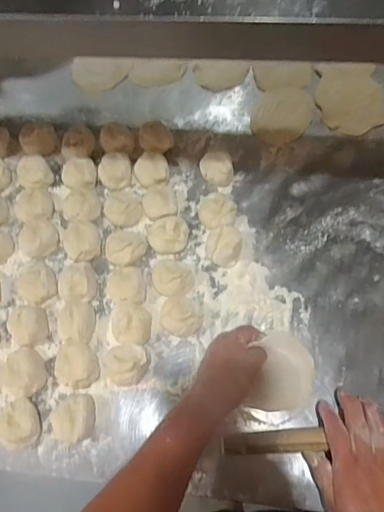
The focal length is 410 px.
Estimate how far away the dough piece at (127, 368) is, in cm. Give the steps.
Edges: (103, 362), (150, 362)
Actual span ≈ 5.7 cm
Apparent span = 150 - 103 = 47 px
Depth = focal length * actual span / apparent span = 410 * 5.7 / 47 = 49.7 cm
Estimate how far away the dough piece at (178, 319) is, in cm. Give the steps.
Edges: (160, 316), (202, 316)
Actual span ≈ 5.4 cm
Apparent span = 202 - 160 = 42 px
Depth = focal length * actual span / apparent span = 410 * 5.4 / 42 = 52.7 cm
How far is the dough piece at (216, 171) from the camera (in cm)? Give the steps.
Edges: (217, 151), (217, 187)
Actual span ≈ 5.3 cm
Apparent span = 187 - 151 = 36 px
Depth = focal length * actual span / apparent span = 410 * 5.3 / 36 = 60.4 cm
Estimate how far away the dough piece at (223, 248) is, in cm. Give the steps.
Edges: (223, 225), (223, 267)
Actual span ≈ 5.6 cm
Apparent span = 267 - 225 = 42 px
Depth = focal length * actual span / apparent span = 410 * 5.6 / 42 = 54.7 cm
